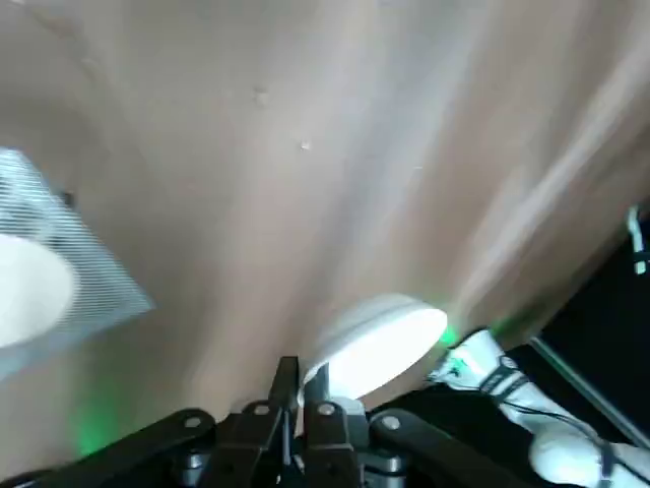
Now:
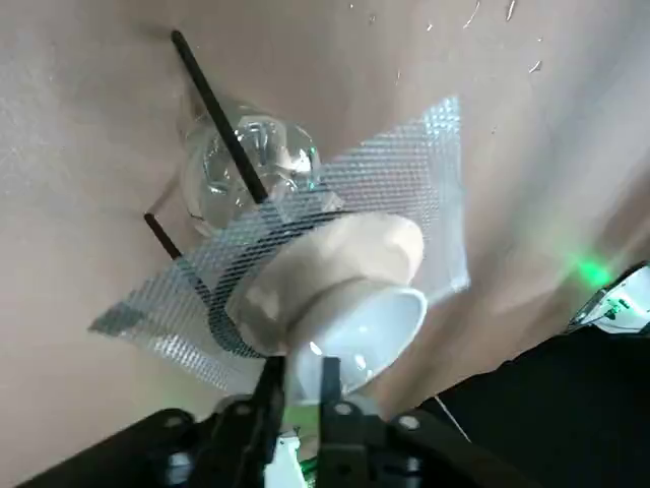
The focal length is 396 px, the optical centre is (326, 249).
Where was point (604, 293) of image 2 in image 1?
[449, 351]
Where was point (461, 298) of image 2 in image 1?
[284, 342]
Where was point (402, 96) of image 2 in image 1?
[163, 152]
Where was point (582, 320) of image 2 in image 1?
[434, 377]
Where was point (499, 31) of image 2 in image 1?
[253, 113]
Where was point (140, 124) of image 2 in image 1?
out of view
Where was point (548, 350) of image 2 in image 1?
[403, 403]
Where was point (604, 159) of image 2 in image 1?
[403, 229]
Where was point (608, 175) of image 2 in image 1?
[413, 244]
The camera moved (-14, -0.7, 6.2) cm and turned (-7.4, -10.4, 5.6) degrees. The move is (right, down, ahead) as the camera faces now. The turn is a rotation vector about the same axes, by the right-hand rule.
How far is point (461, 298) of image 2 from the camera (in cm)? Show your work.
Same point in image 1: (284, 342)
Lens distortion: small
Corrected for the turn = (284, 342) rotated by (7.4, 10.4, -5.6) degrees = (363, 289)
Disparity in x = 363 - 461 = -98 px
Pixels from centre = 363 - 326 = 37 px
Depth = (focal length * move right - pixels from centre * move ahead) / disparity = (396 * (-14) - 37 * 6.2) / (-98) = (-5544 - 229.4) / (-98) = -5773.4 / (-98) = 58.9 cm
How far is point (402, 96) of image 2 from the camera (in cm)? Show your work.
Same point in image 1: (163, 152)
Lens distortion: small
Corrected for the turn = (163, 152) rotated by (7.4, 10.4, -5.6) degrees = (227, 116)
Disparity in x = 227 - 402 = -175 px
Pixels from centre = 227 - 326 = -99 px
Depth = (focal length * move right - pixels from centre * move ahead) / disparity = (396 * (-14) - (-99) * 6.2) / (-175) = (-5544 - (-613.8)) / (-175) = -4930.2 / (-175) = 28.2 cm
